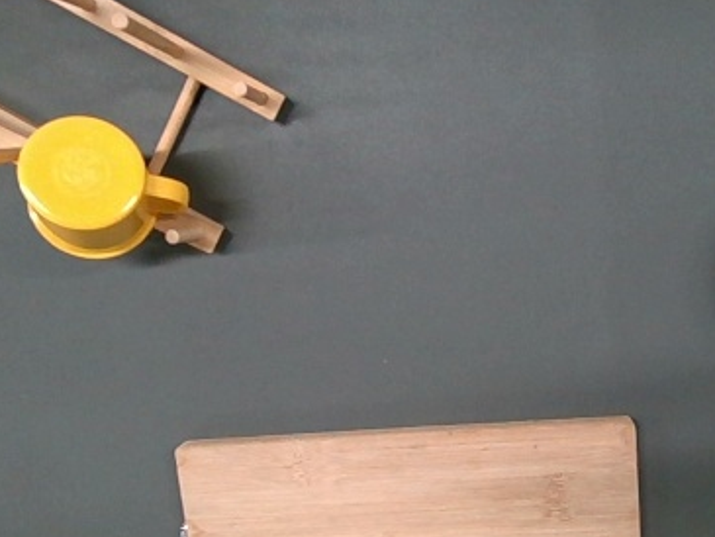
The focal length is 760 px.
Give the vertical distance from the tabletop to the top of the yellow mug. 0.117 meters
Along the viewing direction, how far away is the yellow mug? 0.430 meters
